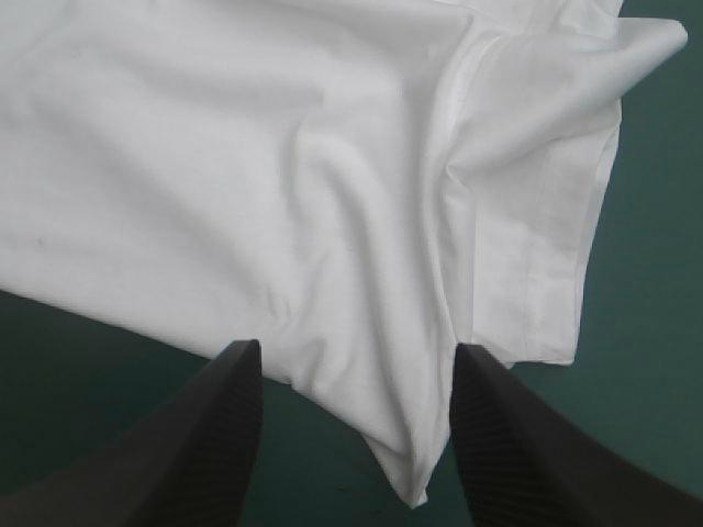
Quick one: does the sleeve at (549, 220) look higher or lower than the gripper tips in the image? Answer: higher
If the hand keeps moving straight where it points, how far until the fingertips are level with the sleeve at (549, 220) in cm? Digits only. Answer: 15.8
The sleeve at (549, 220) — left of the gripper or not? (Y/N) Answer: N
